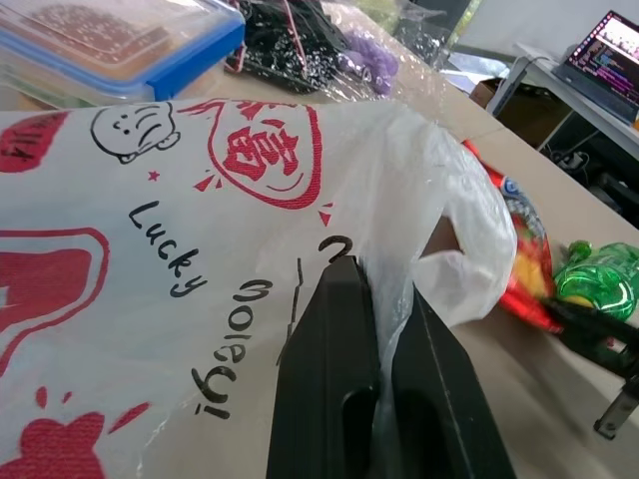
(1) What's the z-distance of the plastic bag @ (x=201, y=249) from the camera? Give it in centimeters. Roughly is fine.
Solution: The depth is 12cm.
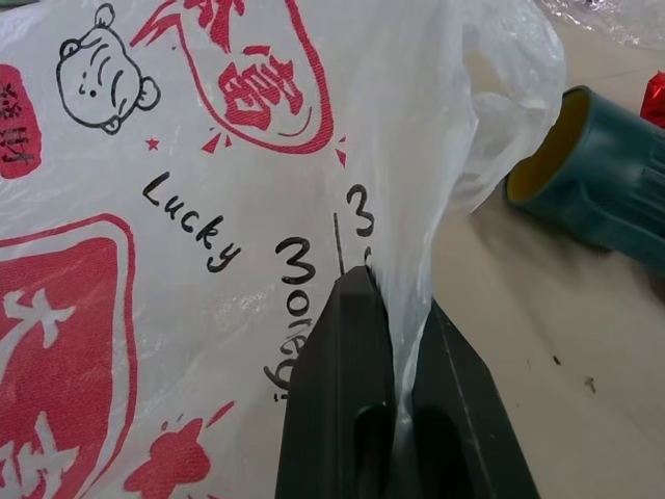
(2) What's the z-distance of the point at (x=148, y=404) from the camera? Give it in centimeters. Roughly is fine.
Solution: The depth is 13cm.
